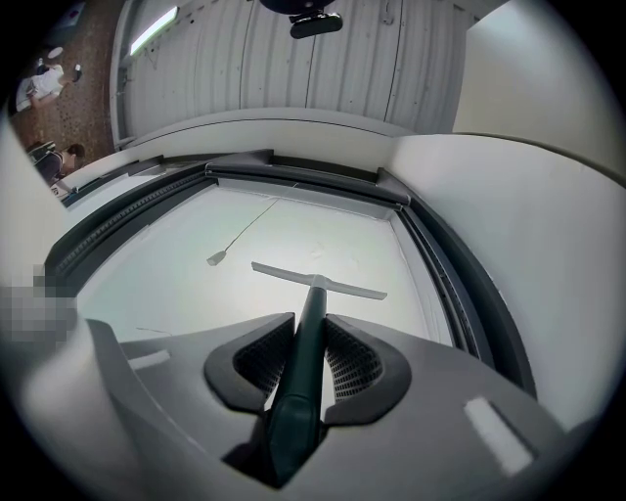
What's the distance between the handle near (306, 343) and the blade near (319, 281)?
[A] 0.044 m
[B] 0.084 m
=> B
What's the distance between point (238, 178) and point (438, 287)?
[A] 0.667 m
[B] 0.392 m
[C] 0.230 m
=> A
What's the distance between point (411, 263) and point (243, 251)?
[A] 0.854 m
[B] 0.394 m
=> B
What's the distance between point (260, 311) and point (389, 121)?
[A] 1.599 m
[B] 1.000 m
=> A
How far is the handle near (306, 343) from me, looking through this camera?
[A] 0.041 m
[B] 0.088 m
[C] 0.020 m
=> B
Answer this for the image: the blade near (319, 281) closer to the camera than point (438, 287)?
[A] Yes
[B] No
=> A
